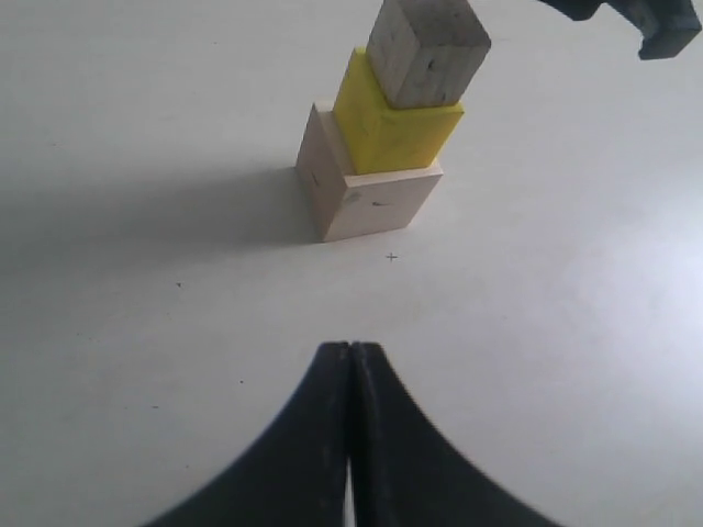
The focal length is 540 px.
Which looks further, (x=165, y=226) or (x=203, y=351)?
(x=165, y=226)

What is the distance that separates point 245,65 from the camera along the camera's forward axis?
514 mm

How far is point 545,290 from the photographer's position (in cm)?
46.8

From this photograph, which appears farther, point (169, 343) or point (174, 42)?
point (174, 42)

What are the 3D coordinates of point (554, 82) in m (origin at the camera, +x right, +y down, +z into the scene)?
(0.234, -0.179, 0.624)

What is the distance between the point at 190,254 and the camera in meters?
0.401

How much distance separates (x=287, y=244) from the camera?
0.426 m

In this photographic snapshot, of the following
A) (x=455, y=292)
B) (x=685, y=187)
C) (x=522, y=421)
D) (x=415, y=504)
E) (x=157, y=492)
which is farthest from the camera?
(x=685, y=187)

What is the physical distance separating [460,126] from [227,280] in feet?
0.949

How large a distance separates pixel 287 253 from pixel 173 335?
0.343 feet

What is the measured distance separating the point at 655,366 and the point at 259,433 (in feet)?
1.088

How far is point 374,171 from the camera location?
379 millimetres

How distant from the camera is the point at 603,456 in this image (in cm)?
40.3

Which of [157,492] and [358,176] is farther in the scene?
[358,176]

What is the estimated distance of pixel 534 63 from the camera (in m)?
0.635

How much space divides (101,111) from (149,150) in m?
0.054

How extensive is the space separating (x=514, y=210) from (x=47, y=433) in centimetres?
40.6

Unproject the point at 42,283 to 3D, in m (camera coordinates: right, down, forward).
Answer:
(-0.205, 0.030, 0.364)

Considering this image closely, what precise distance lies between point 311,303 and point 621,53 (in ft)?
1.798

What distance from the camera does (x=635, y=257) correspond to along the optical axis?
51.6 cm

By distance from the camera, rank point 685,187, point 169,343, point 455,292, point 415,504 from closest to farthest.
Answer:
point 415,504, point 169,343, point 455,292, point 685,187

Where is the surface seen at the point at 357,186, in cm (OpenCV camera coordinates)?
(0.6, -3.7, 37.5)

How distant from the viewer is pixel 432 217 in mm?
477
